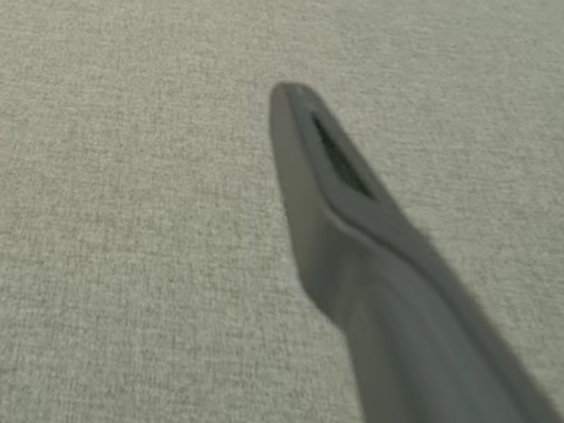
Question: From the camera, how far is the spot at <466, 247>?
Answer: It's 267 mm away.

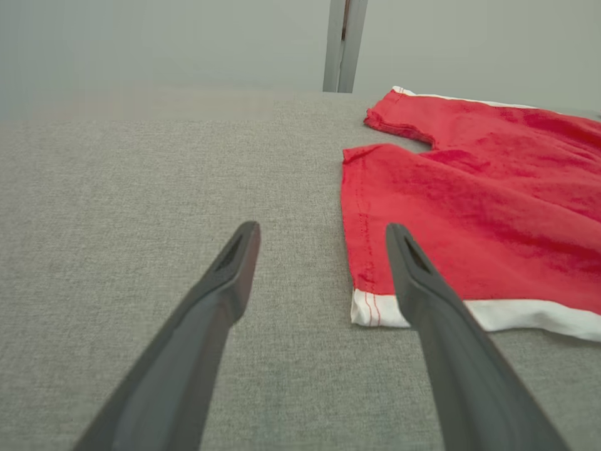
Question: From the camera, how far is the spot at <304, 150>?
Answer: It's 286 mm away.

